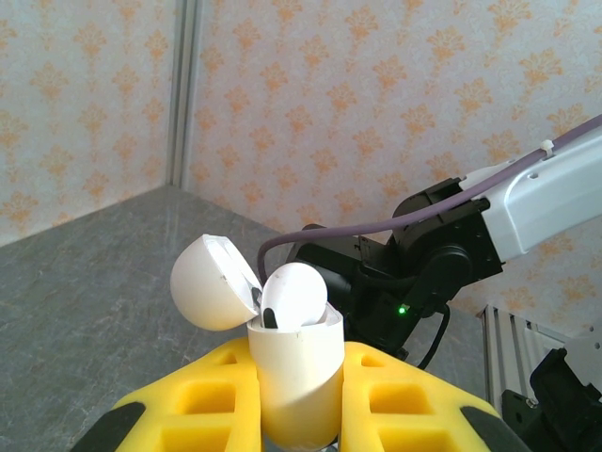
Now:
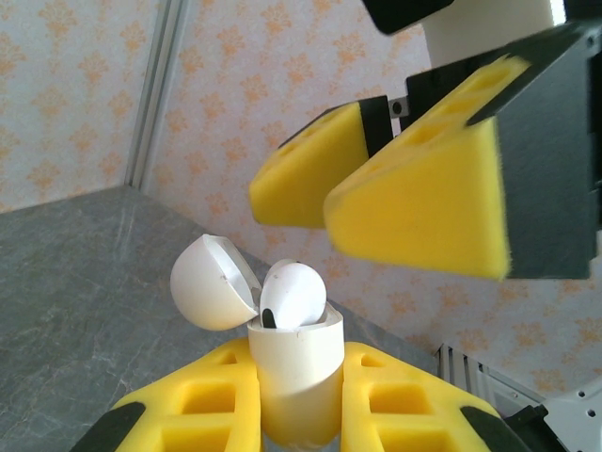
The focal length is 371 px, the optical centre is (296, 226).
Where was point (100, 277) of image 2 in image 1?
[155, 269]
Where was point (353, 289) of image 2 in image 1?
hidden
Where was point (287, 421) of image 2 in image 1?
moved
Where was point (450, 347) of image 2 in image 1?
[495, 308]
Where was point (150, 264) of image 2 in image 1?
hidden
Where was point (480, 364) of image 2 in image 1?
[528, 322]
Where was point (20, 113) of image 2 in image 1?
[69, 131]
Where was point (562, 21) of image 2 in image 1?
out of view
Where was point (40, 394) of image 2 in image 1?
[120, 370]
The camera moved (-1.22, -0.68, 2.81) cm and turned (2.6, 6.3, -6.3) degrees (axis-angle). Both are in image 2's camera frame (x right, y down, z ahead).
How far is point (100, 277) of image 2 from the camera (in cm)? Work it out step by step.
Match in image 1: (155, 269)
Lens distortion: small
With the camera's turn undone = (155, 269) rotated by (-2.6, -6.3, 6.3) degrees = (100, 270)
Disparity in y = 270 - 277 = -7 px, too small to triangulate
Depth by eye ~ 51.5 cm
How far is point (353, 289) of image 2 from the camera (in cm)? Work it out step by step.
Match in image 1: hidden, so can't triangulate
Depth by eye ~ 73.1 cm
